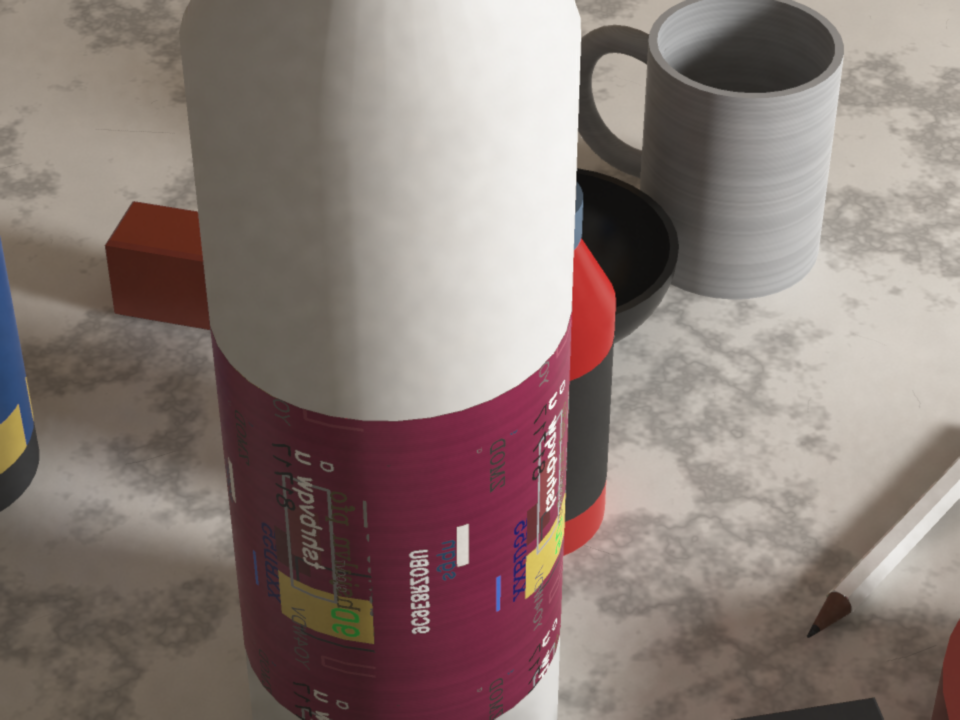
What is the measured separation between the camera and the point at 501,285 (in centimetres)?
48.1

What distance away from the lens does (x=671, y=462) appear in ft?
2.327

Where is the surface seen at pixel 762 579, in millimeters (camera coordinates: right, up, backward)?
(87, -67, -670)

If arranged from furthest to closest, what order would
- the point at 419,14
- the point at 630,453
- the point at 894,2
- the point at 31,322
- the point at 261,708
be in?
the point at 894,2 → the point at 31,322 → the point at 630,453 → the point at 261,708 → the point at 419,14

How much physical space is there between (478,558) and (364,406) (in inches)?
2.40

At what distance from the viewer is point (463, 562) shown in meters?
0.531

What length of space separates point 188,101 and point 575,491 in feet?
0.752

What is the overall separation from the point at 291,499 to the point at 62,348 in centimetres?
25.4

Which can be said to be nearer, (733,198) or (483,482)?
(483,482)

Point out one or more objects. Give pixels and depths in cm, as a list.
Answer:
- block (158,266): 74.4 cm

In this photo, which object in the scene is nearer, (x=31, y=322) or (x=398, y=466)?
(x=398, y=466)

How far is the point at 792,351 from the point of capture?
75.1cm

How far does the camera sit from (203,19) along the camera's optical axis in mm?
463

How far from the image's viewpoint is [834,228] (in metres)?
0.803

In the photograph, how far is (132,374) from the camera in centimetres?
74.2

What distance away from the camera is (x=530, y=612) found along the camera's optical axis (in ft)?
1.847

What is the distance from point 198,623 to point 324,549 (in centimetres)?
14.1

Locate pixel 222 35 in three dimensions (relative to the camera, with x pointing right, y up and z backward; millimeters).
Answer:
(-54, 68, -455)
